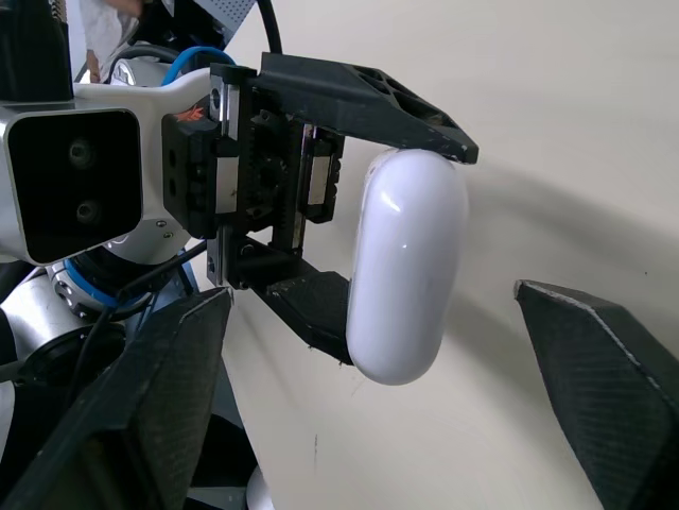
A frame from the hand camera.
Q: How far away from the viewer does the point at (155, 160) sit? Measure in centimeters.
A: 14.6 centimeters
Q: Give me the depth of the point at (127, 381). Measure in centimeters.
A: 6.2 centimeters
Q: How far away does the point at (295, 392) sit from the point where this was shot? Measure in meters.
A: 0.244 meters
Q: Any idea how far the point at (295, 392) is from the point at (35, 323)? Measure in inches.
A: 7.6 inches
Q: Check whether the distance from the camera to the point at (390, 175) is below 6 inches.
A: yes
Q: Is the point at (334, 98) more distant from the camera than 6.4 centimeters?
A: yes
